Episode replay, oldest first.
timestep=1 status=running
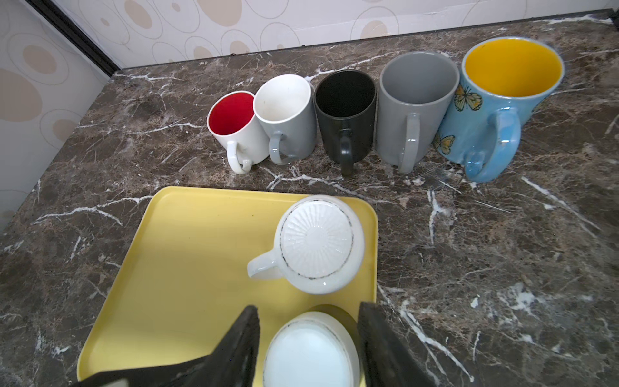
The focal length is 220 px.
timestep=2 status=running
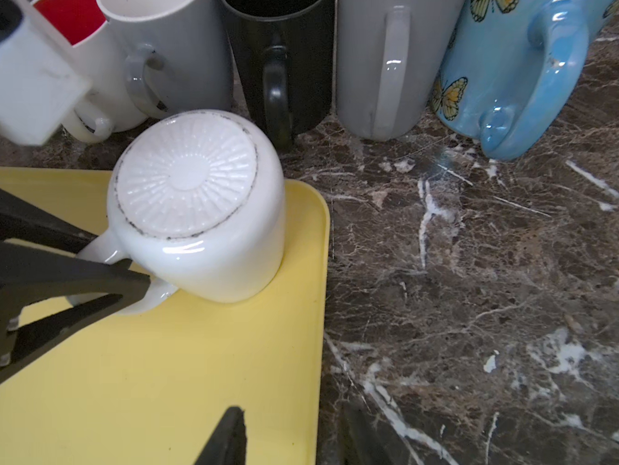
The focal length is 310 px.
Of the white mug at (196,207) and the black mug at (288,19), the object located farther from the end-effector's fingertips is the black mug.
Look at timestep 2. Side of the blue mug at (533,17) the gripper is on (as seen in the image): left
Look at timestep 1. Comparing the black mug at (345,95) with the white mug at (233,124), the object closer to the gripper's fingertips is the black mug.
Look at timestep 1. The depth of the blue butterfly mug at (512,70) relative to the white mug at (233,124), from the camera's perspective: closer.
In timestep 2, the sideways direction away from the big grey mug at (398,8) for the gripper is left.
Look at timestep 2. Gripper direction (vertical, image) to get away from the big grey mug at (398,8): down.
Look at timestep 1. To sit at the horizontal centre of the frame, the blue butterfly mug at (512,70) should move left.
